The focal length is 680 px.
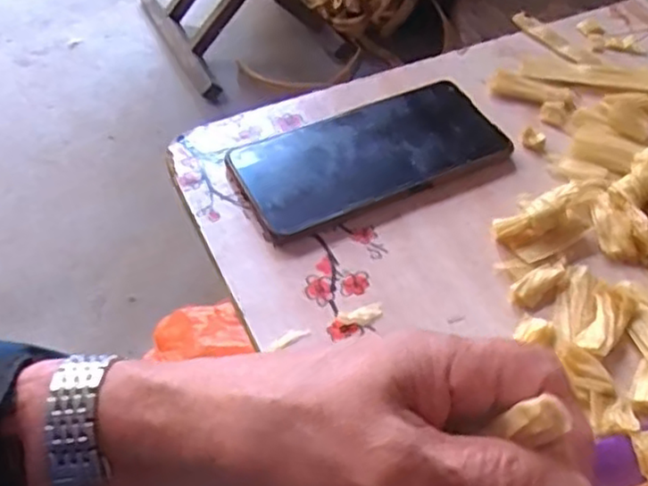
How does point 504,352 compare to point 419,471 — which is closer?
point 419,471

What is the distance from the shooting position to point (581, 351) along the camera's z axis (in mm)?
333

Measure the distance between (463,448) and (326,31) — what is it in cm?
116.4

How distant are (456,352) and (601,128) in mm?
278

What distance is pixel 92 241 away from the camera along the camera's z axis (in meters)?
1.00

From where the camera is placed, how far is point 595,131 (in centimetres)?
44.0

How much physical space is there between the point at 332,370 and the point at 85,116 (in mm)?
1029

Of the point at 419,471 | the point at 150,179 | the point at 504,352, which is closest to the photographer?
the point at 419,471

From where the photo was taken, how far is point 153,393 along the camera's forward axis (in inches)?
8.77

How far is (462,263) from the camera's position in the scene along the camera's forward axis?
15.07 inches

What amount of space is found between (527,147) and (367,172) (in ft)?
0.37

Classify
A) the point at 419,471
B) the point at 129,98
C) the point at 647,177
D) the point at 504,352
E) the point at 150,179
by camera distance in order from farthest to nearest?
the point at 129,98 > the point at 150,179 > the point at 647,177 > the point at 504,352 > the point at 419,471

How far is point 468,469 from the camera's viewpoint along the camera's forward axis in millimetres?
205

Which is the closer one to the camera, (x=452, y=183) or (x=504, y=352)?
(x=504, y=352)

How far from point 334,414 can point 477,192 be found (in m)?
0.24

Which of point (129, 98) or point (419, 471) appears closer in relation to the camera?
point (419, 471)

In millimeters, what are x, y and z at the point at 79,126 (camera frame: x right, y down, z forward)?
(-399, -191, 1118)

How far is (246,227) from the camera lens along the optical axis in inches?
15.13

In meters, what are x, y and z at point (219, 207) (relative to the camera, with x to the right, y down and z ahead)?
(-0.061, -0.020, 0.395)

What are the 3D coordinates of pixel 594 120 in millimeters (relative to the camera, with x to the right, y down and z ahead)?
(176, -80, 445)

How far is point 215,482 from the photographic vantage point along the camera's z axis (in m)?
0.22

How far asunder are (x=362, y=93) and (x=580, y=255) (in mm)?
175

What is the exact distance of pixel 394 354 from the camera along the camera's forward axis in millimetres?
220
